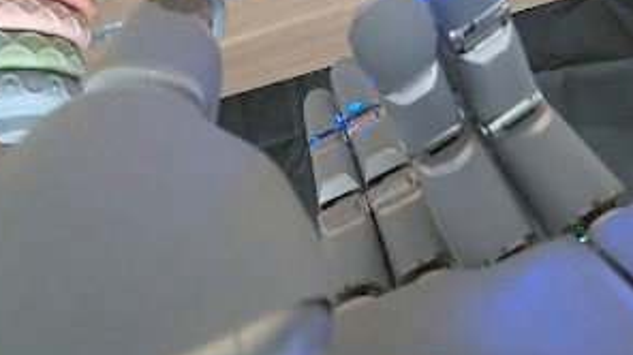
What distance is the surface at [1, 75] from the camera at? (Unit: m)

0.244

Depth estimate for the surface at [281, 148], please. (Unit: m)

0.642

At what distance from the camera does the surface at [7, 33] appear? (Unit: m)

0.245

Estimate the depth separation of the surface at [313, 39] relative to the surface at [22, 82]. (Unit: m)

0.238

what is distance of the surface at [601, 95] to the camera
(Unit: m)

0.485

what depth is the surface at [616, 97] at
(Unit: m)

0.479

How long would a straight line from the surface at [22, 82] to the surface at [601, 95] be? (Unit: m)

0.514

